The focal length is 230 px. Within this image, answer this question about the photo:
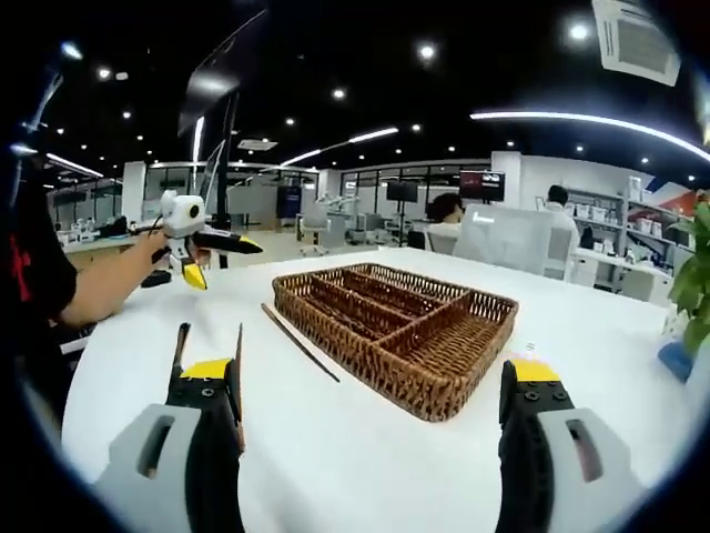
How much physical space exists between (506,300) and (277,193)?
572.6 centimetres

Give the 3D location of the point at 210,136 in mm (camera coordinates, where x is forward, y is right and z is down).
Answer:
(3807, -3493, -2717)

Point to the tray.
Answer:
(394, 328)

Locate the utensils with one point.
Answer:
[236, 366]

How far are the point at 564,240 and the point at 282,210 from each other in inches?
213.56

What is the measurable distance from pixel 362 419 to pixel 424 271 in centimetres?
56.3

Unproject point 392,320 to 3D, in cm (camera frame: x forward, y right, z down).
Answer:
(30.4, 3.3, 8.2)

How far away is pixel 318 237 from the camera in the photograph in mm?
4679

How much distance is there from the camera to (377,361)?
0.685ft

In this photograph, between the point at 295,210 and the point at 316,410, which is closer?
the point at 316,410

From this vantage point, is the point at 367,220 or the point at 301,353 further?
the point at 367,220

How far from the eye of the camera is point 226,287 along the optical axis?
465 millimetres

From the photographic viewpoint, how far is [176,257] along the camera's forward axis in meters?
0.282

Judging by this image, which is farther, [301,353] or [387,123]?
[387,123]

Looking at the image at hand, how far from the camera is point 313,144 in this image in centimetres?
515.9

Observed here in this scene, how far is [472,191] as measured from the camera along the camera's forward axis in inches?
111.56

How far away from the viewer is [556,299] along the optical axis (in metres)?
0.476

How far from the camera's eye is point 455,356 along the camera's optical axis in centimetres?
26.4

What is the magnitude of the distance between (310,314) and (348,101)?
13.518ft
